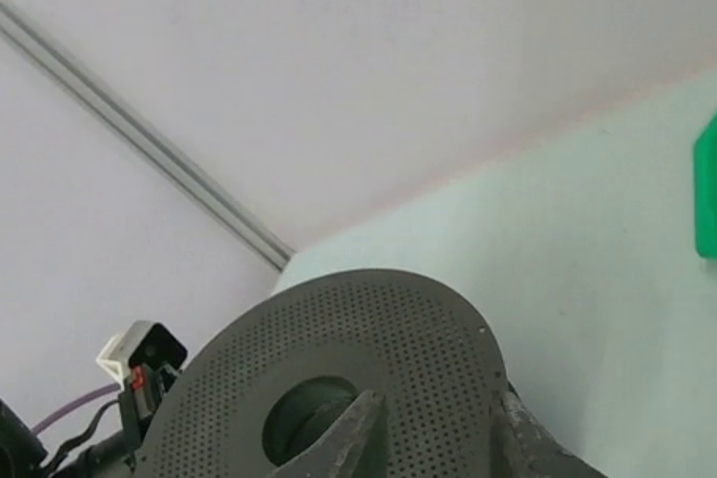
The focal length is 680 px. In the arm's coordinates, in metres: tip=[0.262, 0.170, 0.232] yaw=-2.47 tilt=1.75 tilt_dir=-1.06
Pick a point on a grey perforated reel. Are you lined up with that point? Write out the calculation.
Grey perforated reel: at (371, 327)
Spot straight below the gripper: below the picture
Offset right in the picture ≈ -0.096 m
Offset up in the picture ≈ 0.173 m
Picture right, in the arm's axes = (cos(yaw), sin(yaw)) = (cos(-2.47), sin(-2.47)) = (-0.783, -0.622)
Picture up, in the arm's axes = (-sin(yaw), cos(yaw)) = (0.622, -0.783)
Move = offset right * picture right + offset up * picture up = -0.096 * (-0.783, -0.622) + 0.173 * (0.622, -0.783) = (0.183, -0.076) m
New position = tip + move = (0.262, 0.170) + (0.183, -0.076) = (0.445, 0.094) m
Length of the move = sqrt(0.183^2 + (-0.076)^2) = 0.198 m
Lined up (within 0.02 m)? 0.198 >= 0.02, so no
